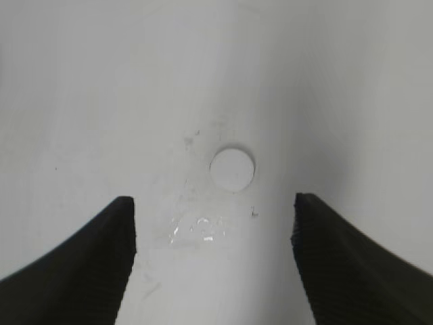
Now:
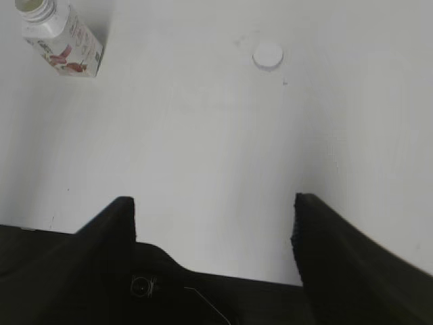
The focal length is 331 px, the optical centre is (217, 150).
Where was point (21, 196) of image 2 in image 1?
out of view
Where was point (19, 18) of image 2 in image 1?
out of view
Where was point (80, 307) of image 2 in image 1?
on the gripper
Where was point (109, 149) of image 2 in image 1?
out of view
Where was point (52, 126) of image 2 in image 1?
out of view
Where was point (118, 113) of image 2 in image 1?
out of view
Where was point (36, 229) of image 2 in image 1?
out of view
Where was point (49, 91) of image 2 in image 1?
out of view
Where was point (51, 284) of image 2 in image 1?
on the gripper
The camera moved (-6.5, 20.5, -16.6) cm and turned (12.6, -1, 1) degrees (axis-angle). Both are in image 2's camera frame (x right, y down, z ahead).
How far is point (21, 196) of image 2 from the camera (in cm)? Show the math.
Same point in image 1: out of view, so can't triangulate
Estimated depth ≈ 44.0 cm
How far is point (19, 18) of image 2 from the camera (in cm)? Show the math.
Same point in image 1: out of view, so can't triangulate
Estimated depth ≈ 53.2 cm
